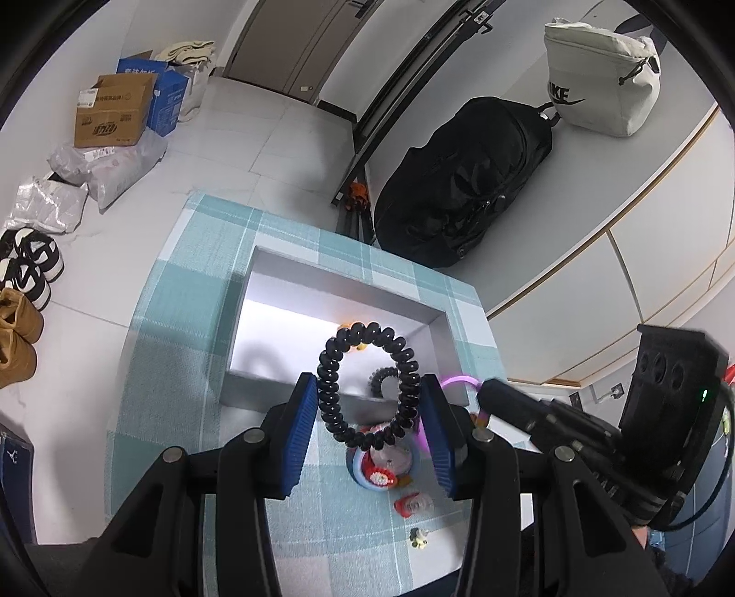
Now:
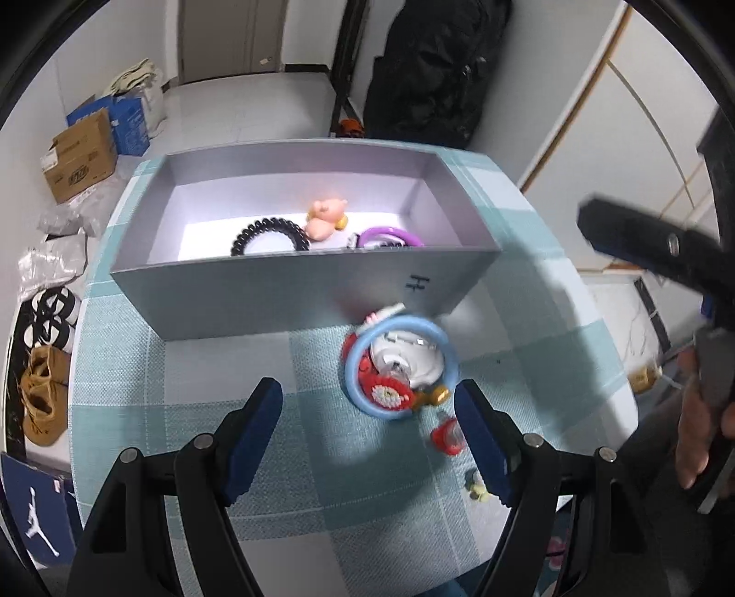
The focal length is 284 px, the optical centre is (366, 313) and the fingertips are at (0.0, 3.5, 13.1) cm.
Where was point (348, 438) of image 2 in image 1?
[347, 500]
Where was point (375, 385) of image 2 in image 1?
[373, 472]
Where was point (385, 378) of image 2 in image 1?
[380, 468]
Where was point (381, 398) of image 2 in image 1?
[375, 479]
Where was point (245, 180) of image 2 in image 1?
[302, 288]
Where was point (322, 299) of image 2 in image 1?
[347, 412]
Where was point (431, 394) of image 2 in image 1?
[401, 480]
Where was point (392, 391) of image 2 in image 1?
[384, 477]
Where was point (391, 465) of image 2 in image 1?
[369, 519]
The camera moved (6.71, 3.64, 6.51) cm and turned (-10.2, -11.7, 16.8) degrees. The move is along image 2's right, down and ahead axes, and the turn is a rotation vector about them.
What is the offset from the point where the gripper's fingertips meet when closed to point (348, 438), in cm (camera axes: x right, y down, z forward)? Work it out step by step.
Match in image 1: (347, 500)
Lens distortion: too large to triangulate
Depth by eye ~ 12.8 cm
Right of the camera ~ -0.9 cm
Down from the camera ~ 6.1 cm
From the fingertips = (right, down, depth) - fingertips = (-0.9, 6.1, 12.8) - (0.0, 3.5, 13.1) = (-0.9, 2.6, -0.3) cm
Between the fingers? no
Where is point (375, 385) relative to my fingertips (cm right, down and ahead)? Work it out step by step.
Match in image 1: (373, 472)
Lens distortion: too large to triangulate
Depth by eye ~ 12.1 cm
Right of the camera = (x - centre x) * depth / focal length = (375 - 366) * 12.1 / 284 = 0.4 cm
Down from the camera = (y - centre y) * depth / focal length = (385 - 313) * 12.1 / 284 = 3.1 cm
From the fingertips = (right, down, depth) - fingertips = (0.4, 3.1, 12.1) - (0.0, 3.5, 13.1) = (0.4, -0.4, -1.0) cm
Between the fingers? yes
